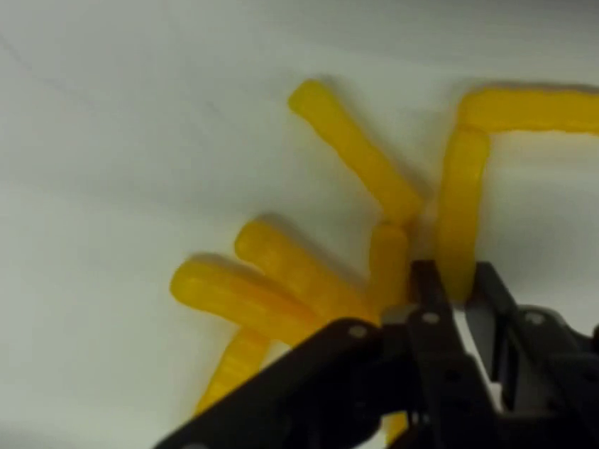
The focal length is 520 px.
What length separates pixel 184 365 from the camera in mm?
192

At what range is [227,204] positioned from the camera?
0.583 ft

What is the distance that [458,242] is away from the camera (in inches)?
6.25

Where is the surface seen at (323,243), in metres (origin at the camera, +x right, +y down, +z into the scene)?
(0.008, 0.007, 0.176)

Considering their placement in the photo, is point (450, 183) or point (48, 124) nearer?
point (450, 183)

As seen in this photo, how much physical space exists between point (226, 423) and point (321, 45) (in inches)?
4.65

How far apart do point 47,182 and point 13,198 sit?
0.013 m

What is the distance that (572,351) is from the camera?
0.104 metres

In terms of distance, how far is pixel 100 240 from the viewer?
0.185m

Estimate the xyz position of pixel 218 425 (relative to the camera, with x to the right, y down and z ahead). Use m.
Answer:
(-0.014, 0.035, 0.093)

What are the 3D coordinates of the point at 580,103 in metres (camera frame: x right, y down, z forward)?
(0.084, -0.036, 0.150)

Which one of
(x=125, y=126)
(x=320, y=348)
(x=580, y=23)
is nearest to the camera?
(x=320, y=348)

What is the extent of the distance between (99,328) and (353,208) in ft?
0.329

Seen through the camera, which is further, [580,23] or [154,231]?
[154,231]

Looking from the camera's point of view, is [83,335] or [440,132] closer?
[440,132]

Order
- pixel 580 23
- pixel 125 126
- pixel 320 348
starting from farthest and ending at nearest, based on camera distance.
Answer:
pixel 125 126
pixel 580 23
pixel 320 348

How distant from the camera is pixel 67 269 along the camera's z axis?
0.189 meters

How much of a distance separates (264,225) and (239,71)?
50mm

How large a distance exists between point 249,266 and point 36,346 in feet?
0.275

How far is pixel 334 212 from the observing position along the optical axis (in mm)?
173

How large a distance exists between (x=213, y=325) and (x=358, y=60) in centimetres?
10.3

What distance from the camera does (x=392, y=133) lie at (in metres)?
0.166

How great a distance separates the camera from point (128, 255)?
0.608 ft
